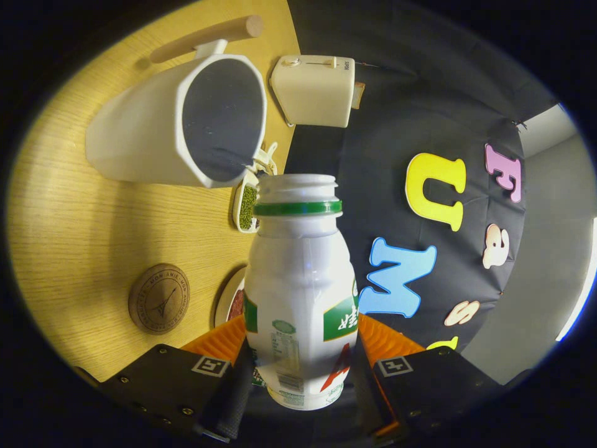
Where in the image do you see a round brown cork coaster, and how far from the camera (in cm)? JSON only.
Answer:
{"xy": [158, 298], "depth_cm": 16.7}

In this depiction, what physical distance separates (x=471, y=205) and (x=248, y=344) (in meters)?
1.010

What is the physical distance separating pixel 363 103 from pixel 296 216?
2.947ft

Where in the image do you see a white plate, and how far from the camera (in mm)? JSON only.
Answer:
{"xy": [227, 302], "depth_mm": 287}

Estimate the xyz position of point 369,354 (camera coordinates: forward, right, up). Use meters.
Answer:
(0.075, 0.034, -0.073)

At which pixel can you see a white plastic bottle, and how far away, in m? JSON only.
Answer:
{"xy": [301, 274], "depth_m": 0.076}

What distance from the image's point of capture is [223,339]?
9.1 centimetres

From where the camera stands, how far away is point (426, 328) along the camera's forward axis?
2.331 ft

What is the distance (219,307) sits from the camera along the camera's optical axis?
28.7cm

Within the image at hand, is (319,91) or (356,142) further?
(356,142)

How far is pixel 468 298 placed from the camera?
2.251 feet

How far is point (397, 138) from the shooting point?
691 millimetres

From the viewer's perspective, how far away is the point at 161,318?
0.546 feet

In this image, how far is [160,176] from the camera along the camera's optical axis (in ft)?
0.250

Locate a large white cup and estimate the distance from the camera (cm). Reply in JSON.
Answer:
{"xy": [177, 124], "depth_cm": 5.1}

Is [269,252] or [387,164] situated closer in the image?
[269,252]

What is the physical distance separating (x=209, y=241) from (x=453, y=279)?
0.957 meters

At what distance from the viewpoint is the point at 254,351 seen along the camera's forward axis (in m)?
0.088

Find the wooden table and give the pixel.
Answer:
(78, 231)

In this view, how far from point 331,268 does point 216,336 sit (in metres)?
0.082

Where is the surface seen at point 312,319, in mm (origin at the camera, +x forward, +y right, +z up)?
(74, 5, -44)

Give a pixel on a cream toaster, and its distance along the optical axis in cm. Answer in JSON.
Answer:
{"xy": [314, 90], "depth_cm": 31.7}

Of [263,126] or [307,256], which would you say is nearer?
[307,256]
